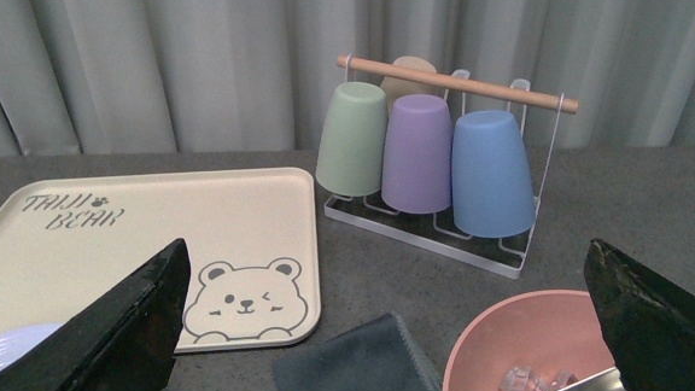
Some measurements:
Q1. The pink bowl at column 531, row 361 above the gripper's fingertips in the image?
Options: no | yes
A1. no

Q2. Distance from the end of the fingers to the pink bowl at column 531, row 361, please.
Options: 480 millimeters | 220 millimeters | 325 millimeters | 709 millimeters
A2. 325 millimeters

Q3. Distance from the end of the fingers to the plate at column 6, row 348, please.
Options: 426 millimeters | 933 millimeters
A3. 426 millimeters

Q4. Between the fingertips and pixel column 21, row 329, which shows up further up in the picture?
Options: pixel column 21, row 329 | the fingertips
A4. the fingertips

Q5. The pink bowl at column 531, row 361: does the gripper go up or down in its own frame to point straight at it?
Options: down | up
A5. down

